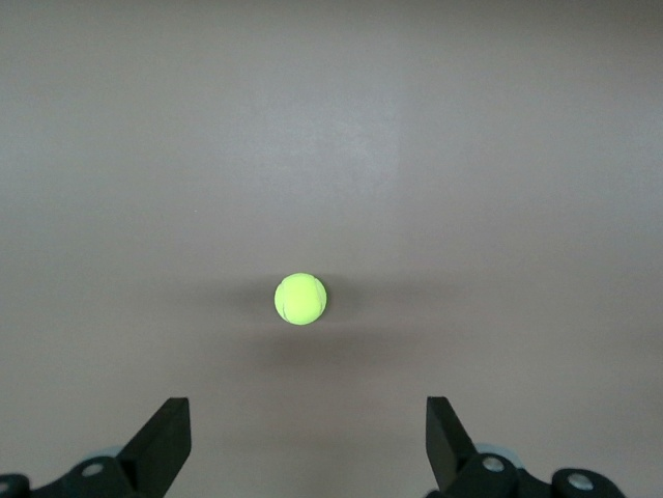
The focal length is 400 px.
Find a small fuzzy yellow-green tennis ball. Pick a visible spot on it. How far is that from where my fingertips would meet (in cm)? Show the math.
Where the fingertips would meet: pixel (309, 405), depth: about 16.4 cm
Small fuzzy yellow-green tennis ball: pixel (300, 296), depth: about 47.5 cm
Forward = object depth - fingertip depth = 47.5 - 16.4 = 31.1 cm
Right of the fingertips: about -3.0 cm
Down from the fingertips: about -1.2 cm
Total distance = sqrt(forward^2 + right^2 + down^2) = sqrt(31.1^2 + (-3.0)^2 + (-1.2)^2) = 31.3 cm
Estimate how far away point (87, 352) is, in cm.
53.4
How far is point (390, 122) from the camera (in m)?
0.503
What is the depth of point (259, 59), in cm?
49.1
